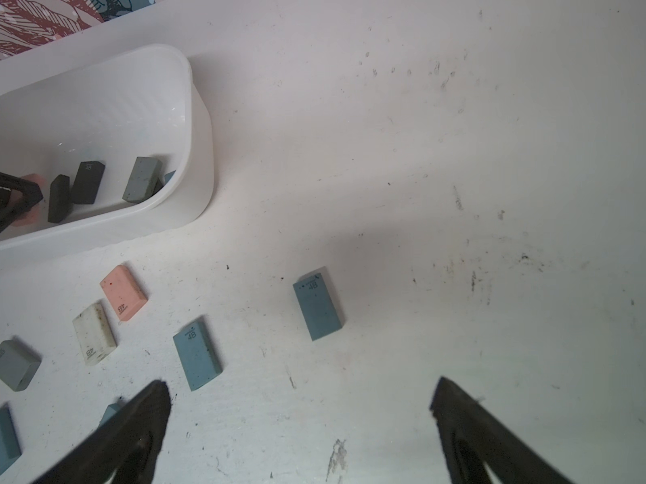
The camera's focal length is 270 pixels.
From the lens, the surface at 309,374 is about 0.210 m away.
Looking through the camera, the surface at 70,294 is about 0.249 m away.
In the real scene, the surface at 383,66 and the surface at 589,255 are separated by 0.231 m, point to point.
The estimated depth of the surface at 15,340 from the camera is 0.241 m.
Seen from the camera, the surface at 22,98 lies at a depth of 0.251 m.
